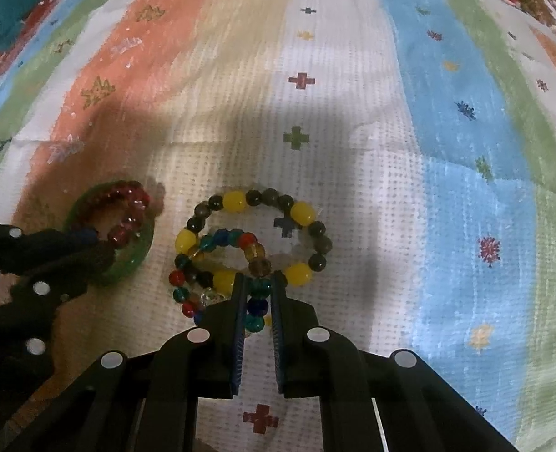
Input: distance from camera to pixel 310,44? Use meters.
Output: Approx. 0.205 meters.
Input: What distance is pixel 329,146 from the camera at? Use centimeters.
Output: Approx. 17.2 centimeters.
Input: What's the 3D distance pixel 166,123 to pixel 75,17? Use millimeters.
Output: Approx. 367 millimeters.
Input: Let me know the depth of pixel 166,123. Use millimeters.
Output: Approx. 187 millimeters.
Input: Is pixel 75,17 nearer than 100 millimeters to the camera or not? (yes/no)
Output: No.
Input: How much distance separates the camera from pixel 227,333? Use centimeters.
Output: Approx. 8.2 centimeters.
